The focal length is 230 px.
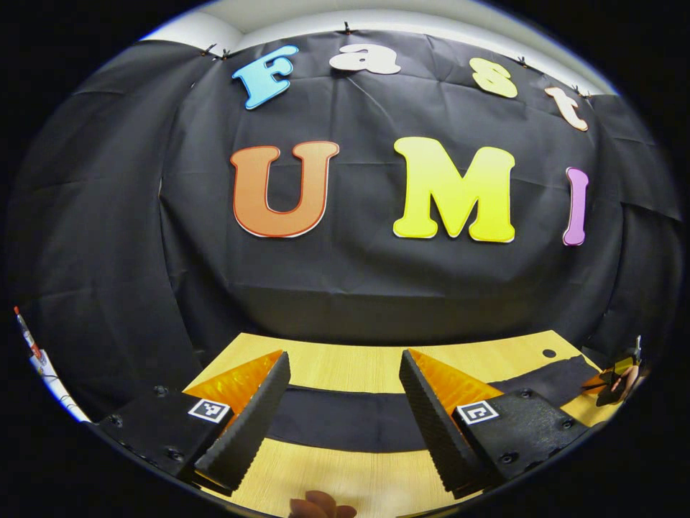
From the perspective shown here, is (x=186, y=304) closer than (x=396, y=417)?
No

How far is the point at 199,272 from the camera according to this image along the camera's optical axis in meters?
0.653

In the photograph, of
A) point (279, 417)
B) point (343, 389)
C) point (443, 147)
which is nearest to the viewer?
point (279, 417)

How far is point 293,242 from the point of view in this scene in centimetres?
60.2

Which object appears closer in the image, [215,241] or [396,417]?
[396,417]

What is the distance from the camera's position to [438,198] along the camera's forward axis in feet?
1.738

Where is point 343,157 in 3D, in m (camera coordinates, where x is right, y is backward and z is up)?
(-0.006, -0.554, 0.303)

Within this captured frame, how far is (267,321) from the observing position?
0.656 metres

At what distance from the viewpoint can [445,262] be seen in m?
0.551

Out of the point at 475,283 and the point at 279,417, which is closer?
the point at 279,417

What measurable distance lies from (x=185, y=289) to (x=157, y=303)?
0.401ft

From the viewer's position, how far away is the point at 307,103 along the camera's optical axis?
1.752 feet

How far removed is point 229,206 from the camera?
616 millimetres

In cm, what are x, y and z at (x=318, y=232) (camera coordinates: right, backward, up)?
(-6.8, -59.1, 7.8)

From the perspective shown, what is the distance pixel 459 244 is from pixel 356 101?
0.545 meters

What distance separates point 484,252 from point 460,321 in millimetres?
237

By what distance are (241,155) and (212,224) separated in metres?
0.256

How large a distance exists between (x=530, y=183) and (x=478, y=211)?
21.5 centimetres

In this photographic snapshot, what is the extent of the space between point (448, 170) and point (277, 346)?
72.4 centimetres

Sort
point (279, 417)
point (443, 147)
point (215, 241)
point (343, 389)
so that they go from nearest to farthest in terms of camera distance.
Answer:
point (279, 417) → point (343, 389) → point (443, 147) → point (215, 241)

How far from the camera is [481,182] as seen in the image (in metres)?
0.504

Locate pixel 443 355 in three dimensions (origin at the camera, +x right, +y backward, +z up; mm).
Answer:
(269, -540, -300)

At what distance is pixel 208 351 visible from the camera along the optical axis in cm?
70.9
